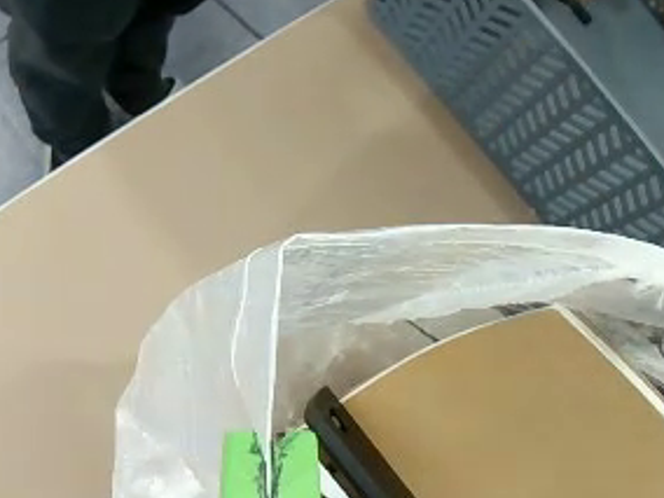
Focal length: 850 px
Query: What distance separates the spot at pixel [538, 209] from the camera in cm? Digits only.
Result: 52.0
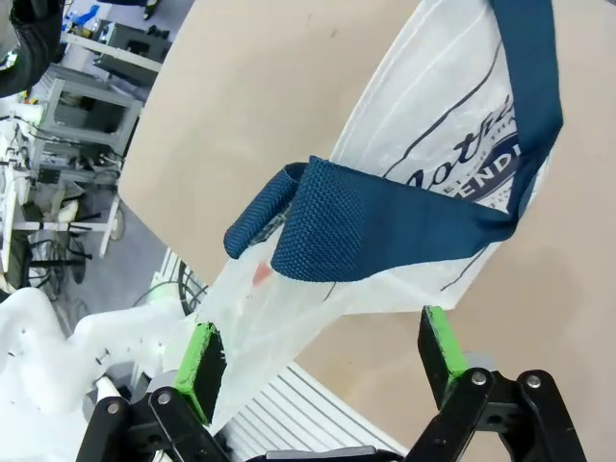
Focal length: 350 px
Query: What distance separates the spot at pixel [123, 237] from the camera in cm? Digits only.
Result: 224.0
